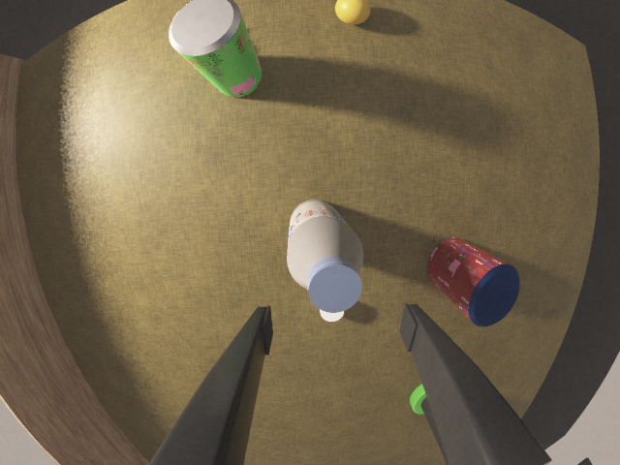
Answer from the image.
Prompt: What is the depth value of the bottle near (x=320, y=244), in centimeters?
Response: 16.8

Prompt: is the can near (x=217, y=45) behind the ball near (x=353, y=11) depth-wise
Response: no

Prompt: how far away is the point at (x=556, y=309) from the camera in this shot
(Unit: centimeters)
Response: 37.9

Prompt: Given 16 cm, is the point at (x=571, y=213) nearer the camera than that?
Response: no

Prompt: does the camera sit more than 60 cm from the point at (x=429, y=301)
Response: no

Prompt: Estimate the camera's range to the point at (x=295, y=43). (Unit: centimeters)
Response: 25.0

